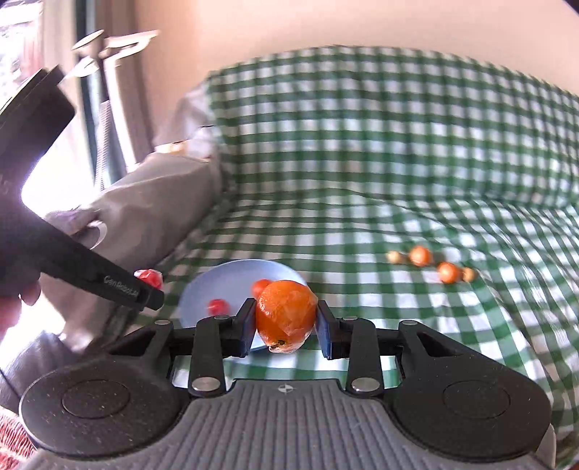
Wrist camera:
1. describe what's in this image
A black gripper is in front of a table with a green and white checked cloth, with orange and red round fruits, some of them on a pale plate.
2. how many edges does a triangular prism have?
A triangular prism has 9 edges.
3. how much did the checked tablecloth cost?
Can't tell the price from a photo.
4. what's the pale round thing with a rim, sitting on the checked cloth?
a plate
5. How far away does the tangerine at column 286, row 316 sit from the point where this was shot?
4.8 inches
